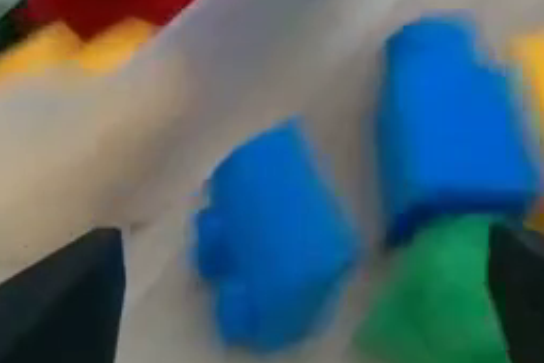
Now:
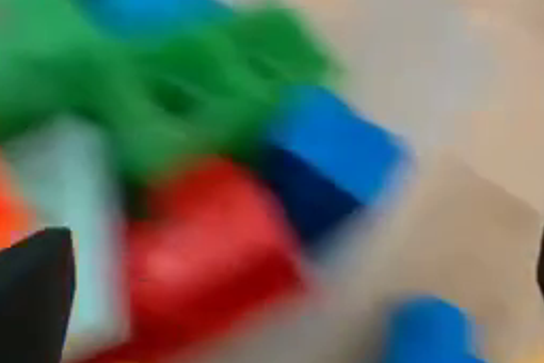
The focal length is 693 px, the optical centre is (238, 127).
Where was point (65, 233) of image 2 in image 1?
on the gripper
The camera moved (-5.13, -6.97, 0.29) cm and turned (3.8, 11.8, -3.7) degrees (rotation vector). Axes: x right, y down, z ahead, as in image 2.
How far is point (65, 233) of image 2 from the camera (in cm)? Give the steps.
Same point in image 1: it moves with the camera, so can't triangulate
Estimated depth ≈ 10.5 cm
